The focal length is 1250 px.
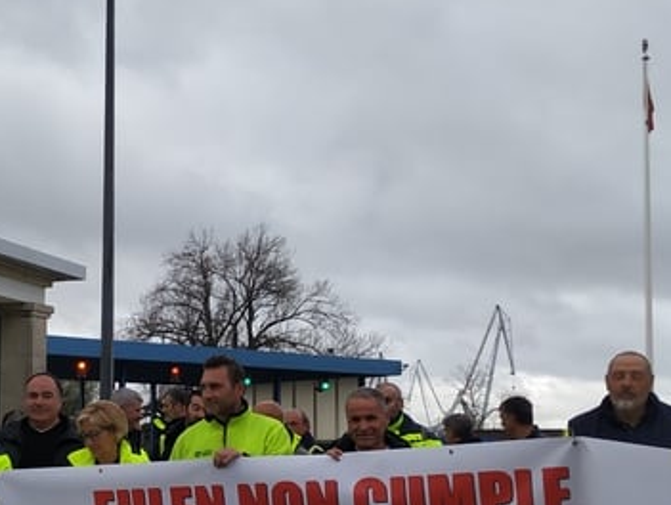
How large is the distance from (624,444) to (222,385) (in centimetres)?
181

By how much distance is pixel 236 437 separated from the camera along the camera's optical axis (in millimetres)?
6010

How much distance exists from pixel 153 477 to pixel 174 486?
123 millimetres

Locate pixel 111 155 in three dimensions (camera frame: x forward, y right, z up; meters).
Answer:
(15.78, -2.84, 1.23)

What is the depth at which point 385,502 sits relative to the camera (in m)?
5.61

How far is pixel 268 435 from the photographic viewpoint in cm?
602

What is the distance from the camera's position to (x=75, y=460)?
6119 millimetres

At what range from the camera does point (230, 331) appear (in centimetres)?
5695

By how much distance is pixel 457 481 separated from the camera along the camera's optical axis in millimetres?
5570

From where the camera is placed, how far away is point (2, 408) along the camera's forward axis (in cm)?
2213

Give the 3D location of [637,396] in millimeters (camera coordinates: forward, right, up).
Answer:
(5654, 1314, -641)

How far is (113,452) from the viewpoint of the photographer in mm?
6082

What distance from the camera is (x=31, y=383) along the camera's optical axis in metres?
6.29

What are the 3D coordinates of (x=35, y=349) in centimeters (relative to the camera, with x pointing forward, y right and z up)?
(2257, -554, -176)

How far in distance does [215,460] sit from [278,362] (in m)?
36.5
